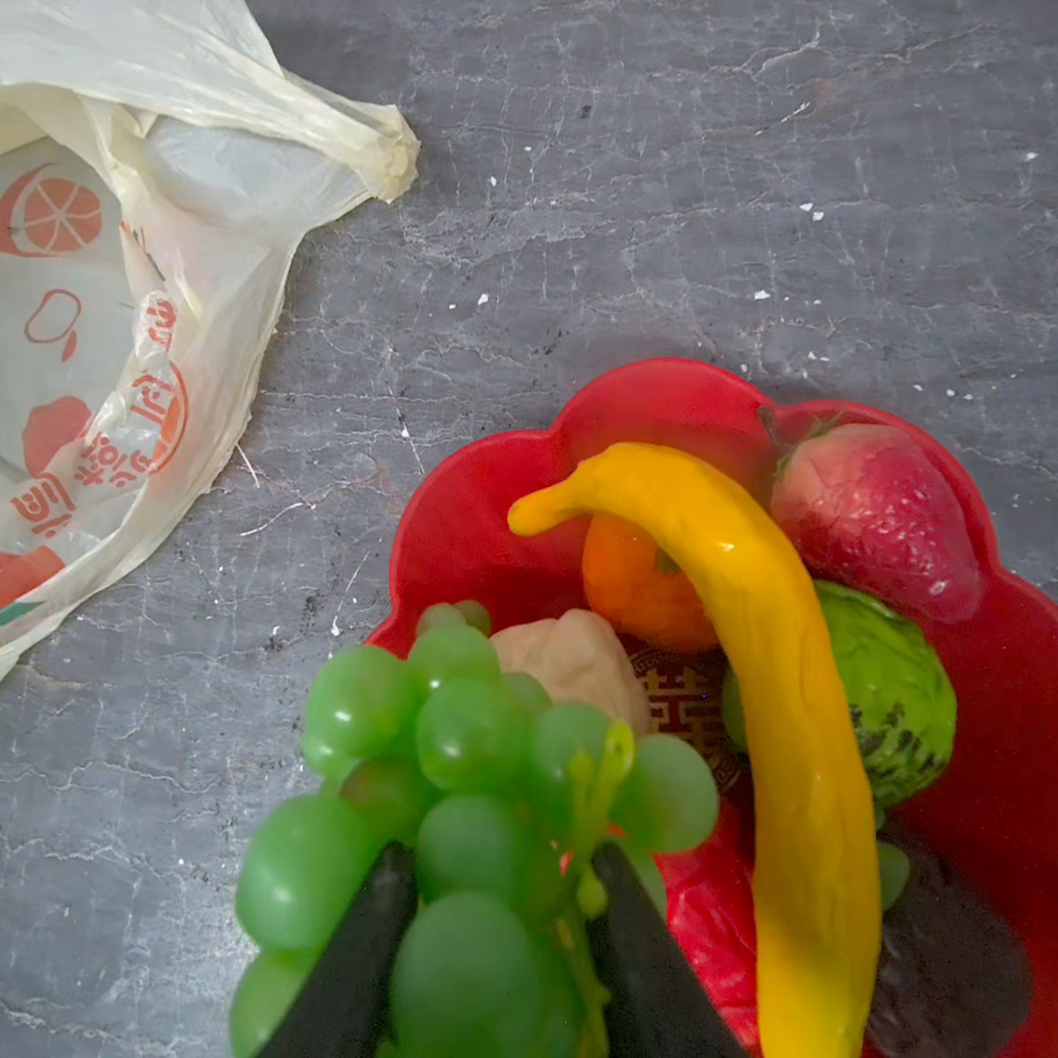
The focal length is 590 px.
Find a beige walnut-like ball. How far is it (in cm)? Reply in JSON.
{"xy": [567, 659], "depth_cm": 19.2}
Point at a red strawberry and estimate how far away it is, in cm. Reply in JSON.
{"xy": [874, 512], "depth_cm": 18.9}
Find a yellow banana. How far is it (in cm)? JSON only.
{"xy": [772, 642], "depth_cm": 15.5}
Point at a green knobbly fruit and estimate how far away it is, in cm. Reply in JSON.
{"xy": [900, 697], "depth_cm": 17.9}
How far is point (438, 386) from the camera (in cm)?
29.8
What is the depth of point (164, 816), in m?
0.26
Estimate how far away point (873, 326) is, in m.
0.28
